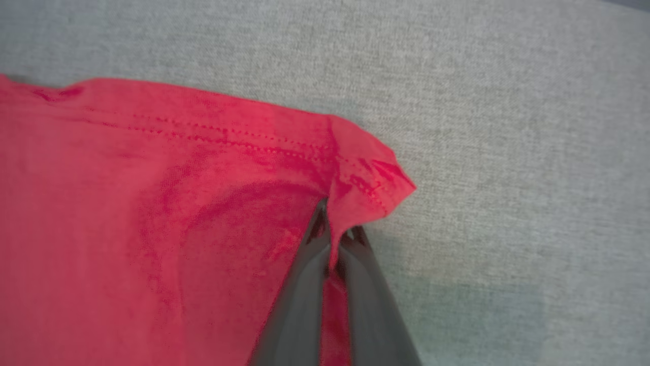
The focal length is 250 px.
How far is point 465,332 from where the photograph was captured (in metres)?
0.094

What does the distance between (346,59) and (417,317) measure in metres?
0.101

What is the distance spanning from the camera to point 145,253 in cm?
10.0

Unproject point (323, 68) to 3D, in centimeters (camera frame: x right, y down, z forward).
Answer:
(0.0, -4.3, 9.4)

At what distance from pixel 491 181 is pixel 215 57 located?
0.115m

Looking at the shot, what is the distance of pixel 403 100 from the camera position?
9.3 cm

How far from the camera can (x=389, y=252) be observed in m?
0.093

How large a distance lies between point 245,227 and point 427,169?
0.072 metres

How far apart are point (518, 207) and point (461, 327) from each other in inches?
1.99

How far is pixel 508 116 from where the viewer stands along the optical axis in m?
0.091

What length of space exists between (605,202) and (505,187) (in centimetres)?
3.8

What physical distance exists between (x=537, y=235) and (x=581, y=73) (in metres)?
0.064

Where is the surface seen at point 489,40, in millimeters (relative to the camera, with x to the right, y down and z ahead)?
(62, -53, 92)

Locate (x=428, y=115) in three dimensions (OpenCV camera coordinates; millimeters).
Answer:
(39, -25, 92)

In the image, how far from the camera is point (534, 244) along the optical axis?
0.091 metres

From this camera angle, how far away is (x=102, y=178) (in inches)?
3.88

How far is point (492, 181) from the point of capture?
9.2 cm

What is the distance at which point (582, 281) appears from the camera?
0.090 m
